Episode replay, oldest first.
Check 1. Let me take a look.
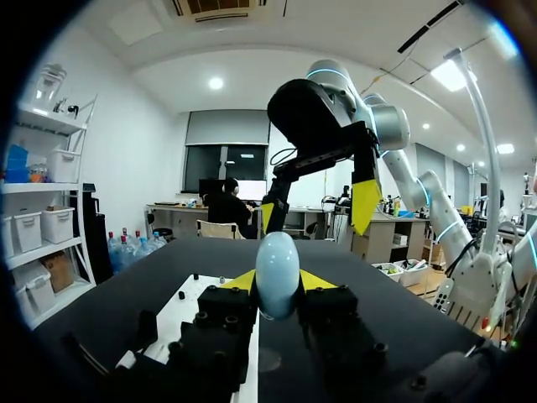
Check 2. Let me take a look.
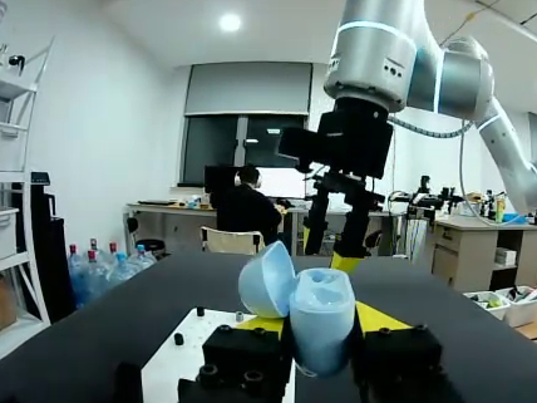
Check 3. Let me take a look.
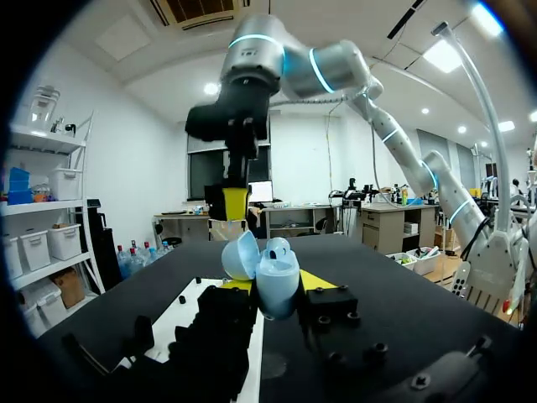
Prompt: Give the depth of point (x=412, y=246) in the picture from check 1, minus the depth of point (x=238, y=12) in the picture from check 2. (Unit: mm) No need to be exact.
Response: -322mm

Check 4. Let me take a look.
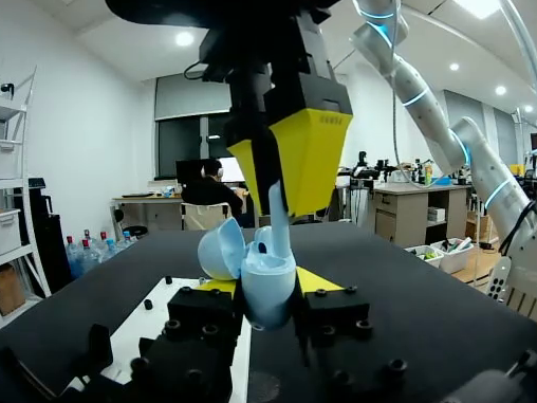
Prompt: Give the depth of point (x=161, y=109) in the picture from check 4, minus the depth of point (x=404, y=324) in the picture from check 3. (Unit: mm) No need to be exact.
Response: 2627mm

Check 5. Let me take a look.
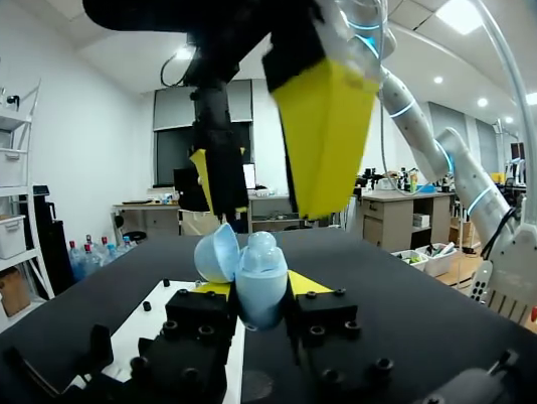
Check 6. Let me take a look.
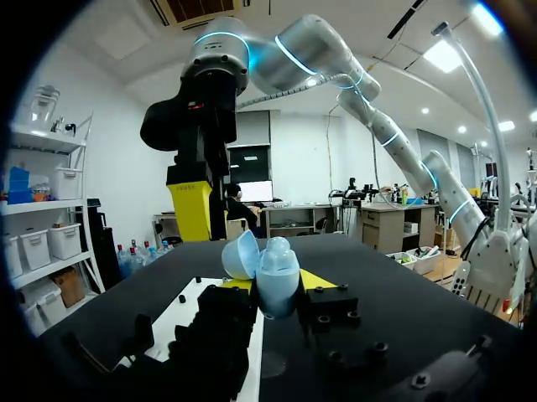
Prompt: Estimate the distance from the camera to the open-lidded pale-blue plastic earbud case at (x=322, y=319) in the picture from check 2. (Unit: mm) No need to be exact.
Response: ~88mm

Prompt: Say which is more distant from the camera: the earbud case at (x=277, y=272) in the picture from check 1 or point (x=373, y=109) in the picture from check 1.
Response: point (x=373, y=109) in the picture from check 1

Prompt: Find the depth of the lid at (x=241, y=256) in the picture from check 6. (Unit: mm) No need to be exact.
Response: ~87mm

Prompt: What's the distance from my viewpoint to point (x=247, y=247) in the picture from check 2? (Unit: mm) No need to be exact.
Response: ~1740mm

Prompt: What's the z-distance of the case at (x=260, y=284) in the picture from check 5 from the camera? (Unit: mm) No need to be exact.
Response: ~82mm

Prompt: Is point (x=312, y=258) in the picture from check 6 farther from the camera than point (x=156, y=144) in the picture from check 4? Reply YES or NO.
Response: NO

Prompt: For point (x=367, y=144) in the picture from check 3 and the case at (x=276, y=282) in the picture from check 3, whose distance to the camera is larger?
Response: point (x=367, y=144) in the picture from check 3

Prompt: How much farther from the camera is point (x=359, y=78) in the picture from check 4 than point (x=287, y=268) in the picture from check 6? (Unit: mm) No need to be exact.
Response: 2453mm

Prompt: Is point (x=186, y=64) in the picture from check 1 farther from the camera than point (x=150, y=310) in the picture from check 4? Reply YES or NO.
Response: YES

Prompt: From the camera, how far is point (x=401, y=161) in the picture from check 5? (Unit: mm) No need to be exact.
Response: ~2673mm

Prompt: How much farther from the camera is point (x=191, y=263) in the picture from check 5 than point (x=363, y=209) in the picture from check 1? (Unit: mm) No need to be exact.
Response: 326mm

